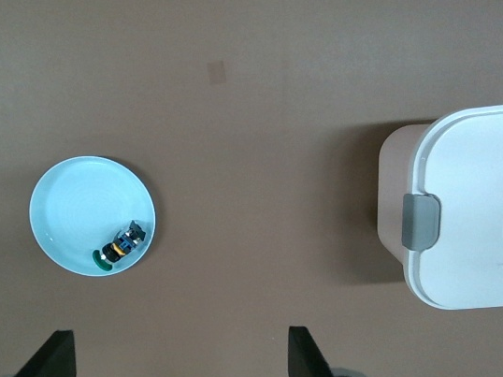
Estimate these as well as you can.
Before I do anything, I need to know how wide the blue plate at (86,198) is. (in millimetres) Answer in JSON. -> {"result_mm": 184}
